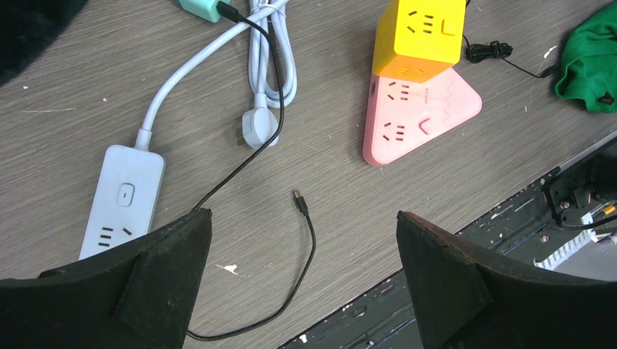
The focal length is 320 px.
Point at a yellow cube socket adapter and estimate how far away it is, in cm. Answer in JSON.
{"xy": [418, 38], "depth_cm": 25.9}
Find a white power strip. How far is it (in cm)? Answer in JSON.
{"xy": [134, 167], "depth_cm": 25.2}
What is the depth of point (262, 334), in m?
0.318
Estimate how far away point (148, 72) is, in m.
0.277
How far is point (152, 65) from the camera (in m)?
0.278
